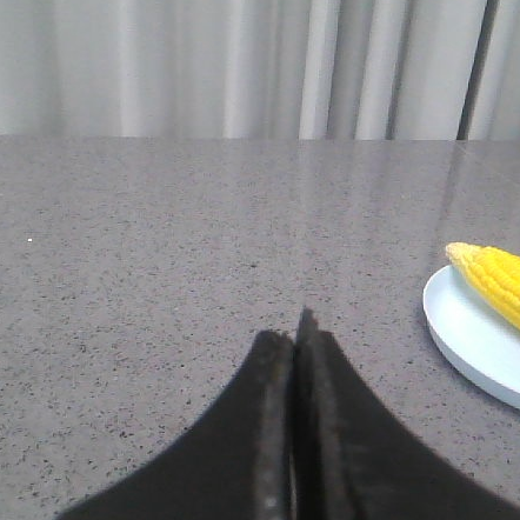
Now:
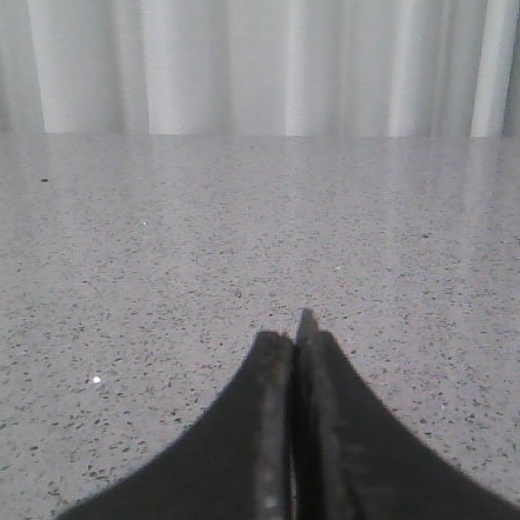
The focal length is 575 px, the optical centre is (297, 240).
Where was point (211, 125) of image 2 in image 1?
[40, 123]
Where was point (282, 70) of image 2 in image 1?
[115, 70]
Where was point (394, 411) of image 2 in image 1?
hidden
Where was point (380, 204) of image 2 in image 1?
[213, 227]
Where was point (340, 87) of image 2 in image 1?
[175, 89]
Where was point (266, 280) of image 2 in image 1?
[106, 329]
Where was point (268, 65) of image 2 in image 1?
[100, 65]
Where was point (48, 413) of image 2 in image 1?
out of view
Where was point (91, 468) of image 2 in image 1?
out of view
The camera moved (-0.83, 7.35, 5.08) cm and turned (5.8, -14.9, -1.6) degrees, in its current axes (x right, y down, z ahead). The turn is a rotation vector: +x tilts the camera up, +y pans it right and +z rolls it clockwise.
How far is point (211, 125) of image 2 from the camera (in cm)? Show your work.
Match in image 1: (40, 123)
Lens distortion: small
Without the rotation = (40, 123) rotated by (-5.8, 14.9, 1.6) degrees = (209, 185)
Shift in y = 185 - 125 = 60 px
Pixels from centre = 185 - 240 = -55 px
Depth = (focal length * move down - pixels from centre * move ahead) / shift = (575 * 7.35 - (-55) * 5.08) / 60 = (4226.25 - (-279.4)) / 60 = 4505.65 / 60 = 75.1 cm
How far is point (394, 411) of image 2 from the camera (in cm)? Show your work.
Match in image 1: hidden, so can't triangulate
Depth: about 24.0 cm
